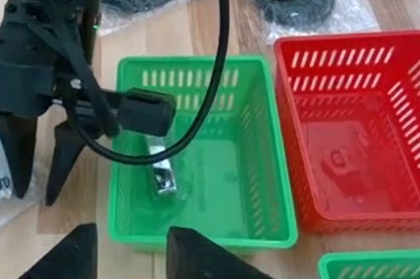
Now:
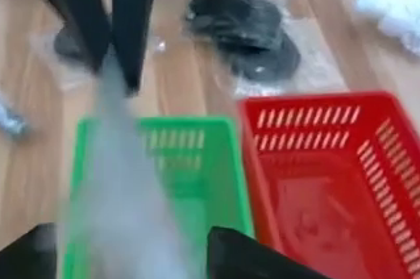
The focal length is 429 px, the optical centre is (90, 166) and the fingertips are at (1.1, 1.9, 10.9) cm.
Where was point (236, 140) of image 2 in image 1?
[270, 81]
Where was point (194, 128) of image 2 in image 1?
[228, 67]
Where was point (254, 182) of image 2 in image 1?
[288, 117]
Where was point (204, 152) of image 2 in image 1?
[238, 91]
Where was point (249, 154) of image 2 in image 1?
[283, 94]
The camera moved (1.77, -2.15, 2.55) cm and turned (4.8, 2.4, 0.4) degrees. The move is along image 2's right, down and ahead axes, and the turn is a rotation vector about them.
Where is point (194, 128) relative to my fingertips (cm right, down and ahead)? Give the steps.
Match in image 1: (228, 67)
Lens distortion: small
Without the rotation = (228, 67) rotated by (-4.8, -2.4, -0.4) degrees = (206, 104)
Shift in y = 104 − 128 = -24 px
Pixels from centre = 104 − 166 = -62 px
Depth = (focal length × move down − pixels from centre × move ahead) / shift = (429 × (-2.15) − (-62) × 2.55) / (-24) = (-922.35 − (-158.1)) / (-24) = -764.25 / (-24) = 31.8 cm
Right of the camera = (x − centre x) × depth / focal length = (194 − 90) × 31.8 / 429 = 7.7 cm
Down from the camera = (y − centre y) × depth / focal length = (128 − 166) × 31.8 / 429 = -2.8 cm
From the fingertips = (right, down, depth) − fingertips = (7.7, -2.8, 31.8) − (1.1, 1.9, 10.9) = (6.6, -4.7, 20.9) cm
Is that point where the fingertips would close? no
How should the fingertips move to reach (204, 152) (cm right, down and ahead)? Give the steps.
Match in image 1: (238, 91)
Lens distortion: small
Without the rotation = (238, 91) rotated by (-4.8, -2.4, -0.4) degrees = (216, 127)
Shift in y = 127 − 152 = -25 px
Pixels from centre = 127 − 166 = -39 px
Depth = (focal length × move down − pixels from centre × move ahead) / shift = (429 × (-2.15) − (-39) × 2.55) / (-25) = (-922.35 − (-99.45)) / (-25) = -822.9 / (-25) = 32.9 cm
Right of the camera = (x − centre x) × depth / focal length = (204 − 90) × 32.9 / 429 = 8.7 cm
Down from the camera = (y − centre y) × depth / focal length = (152 − 166) × 32.9 / 429 = -1.1 cm
From the fingertips = (right, down, depth) − fingertips = (8.7, -1.1, 32.9) − (1.1, 1.9, 10.9) = (7.6, -3.0, 22.0) cm
Is that point where the fingertips would close? no
